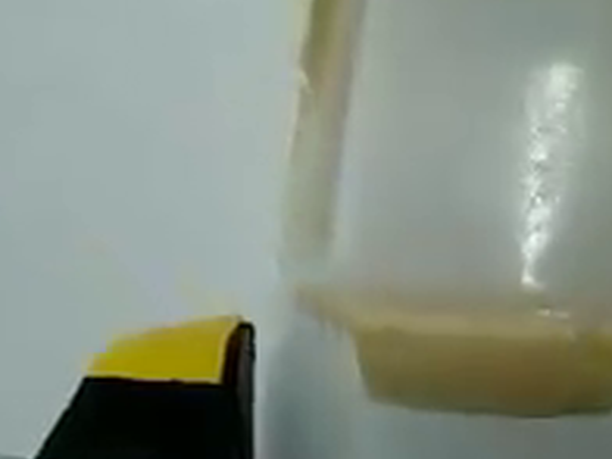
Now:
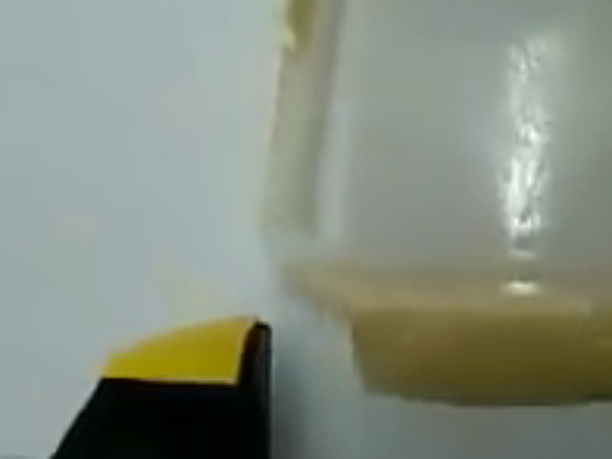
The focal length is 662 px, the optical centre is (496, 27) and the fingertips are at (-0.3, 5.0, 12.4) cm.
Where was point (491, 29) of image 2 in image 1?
[497, 67]
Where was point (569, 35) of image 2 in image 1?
[570, 69]
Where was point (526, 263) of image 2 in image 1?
[515, 289]
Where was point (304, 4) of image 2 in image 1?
[318, 49]
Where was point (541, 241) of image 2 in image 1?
[534, 268]
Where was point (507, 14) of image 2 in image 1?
[512, 52]
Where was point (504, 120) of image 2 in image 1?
[507, 152]
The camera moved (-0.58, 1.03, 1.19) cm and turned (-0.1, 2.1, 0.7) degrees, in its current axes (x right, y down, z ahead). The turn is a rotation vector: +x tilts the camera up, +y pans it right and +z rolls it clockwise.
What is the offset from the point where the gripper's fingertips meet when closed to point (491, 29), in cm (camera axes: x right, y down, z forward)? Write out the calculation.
Match in image 1: (497, 67)
Lens distortion: small
Corrected for the turn = (497, 67) rotated by (0.1, -2.1, -0.7) degrees = (473, 66)
Shift in y = 66 − 29 = 37 px
Pixels from centre = 66 − 27 = 39 px
Depth = (focal length × move down − pixels from centre × move ahead) ÷ shift = (662 × 1.03 − 39 × 1.19) ÷ 37 = (681.86 − 46.41) ÷ 37 = 635.45 ÷ 37 = 17.2 cm
Right of the camera = (x − centre x) × depth ÷ focal length = (491 − 496) × 17.2 ÷ 662 = -0.1 cm
Down from the camera = (y − centre y) × depth ÷ focal length = (29 − 27) × 17.2 ÷ 662 = 0.1 cm
From the fingertips = (right, down, depth) − fingertips = (-0.1, 0.1, 17.2) − (-0.3, 5.0, 12.4) = (0.2, -4.9, 4.8) cm
Would closing now pinch that exact spot? no
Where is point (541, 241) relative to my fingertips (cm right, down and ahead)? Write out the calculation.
Match in image 1: (534, 268)
Lens distortion: small
Corrected for the turn = (534, 268) rotated by (0.1, -2.1, -0.7) degrees = (513, 266)
Shift in x = 513 − 541 = -28 px
Pixels from centre = 513 − 496 = 17 px
Depth = (focal length × move right − pixels from centre × move ahead) ÷ shift = (662 × (-0.58) − 17 × 1.19) ÷ (-28) = (-383.96 − 20.23) ÷ (-28) = -404.19 ÷ (-28) = 14.4 cm
Right of the camera ≈ 1.0 cm
Down from the camera ≈ 4.9 cm
From the fingertips = (right, down, depth) − fingertips = (1.0, 4.9, 14.4) − (-0.3, 5.0, 12.4) = (1.3, -0.1, 2.0) cm
Would closing now pinch that exact spot? no
